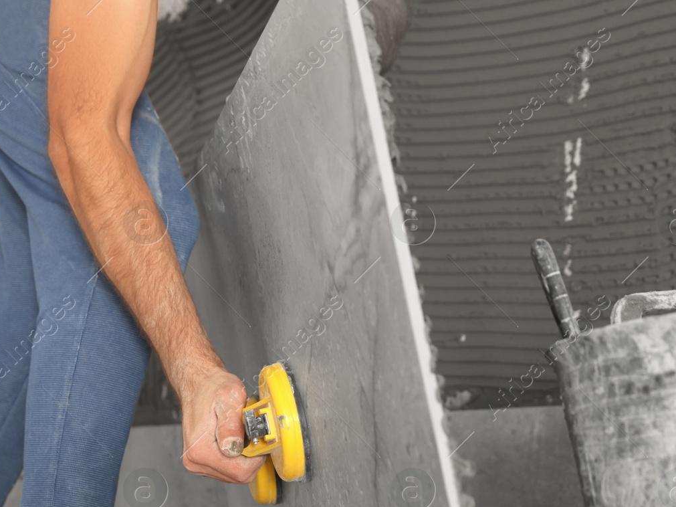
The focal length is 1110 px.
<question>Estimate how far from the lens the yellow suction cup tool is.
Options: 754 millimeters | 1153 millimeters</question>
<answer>1153 millimeters</answer>
